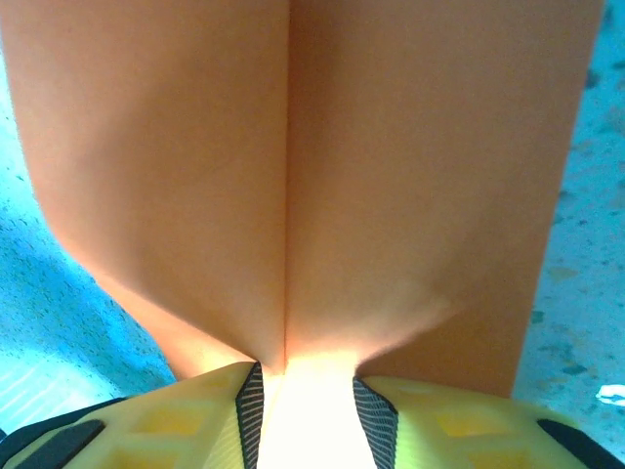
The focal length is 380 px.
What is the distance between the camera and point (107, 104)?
6.9cm.

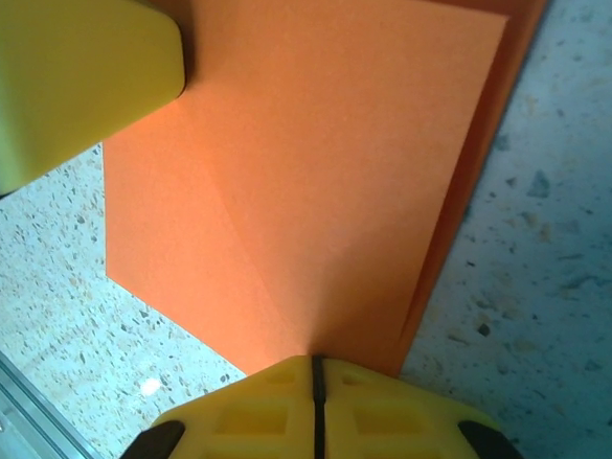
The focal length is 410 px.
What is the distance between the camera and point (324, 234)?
7.9cm.

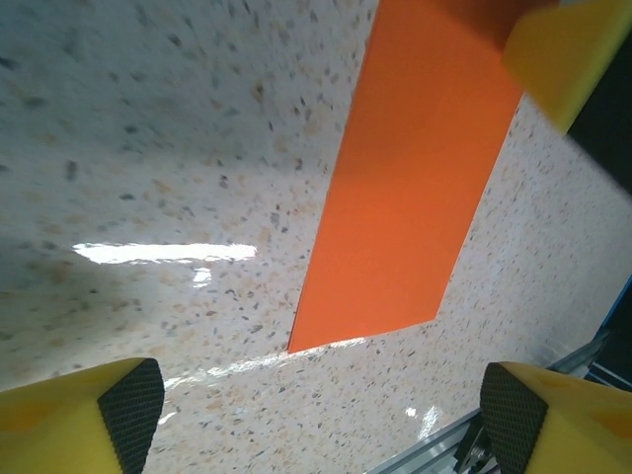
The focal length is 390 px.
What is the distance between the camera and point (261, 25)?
9.2cm.

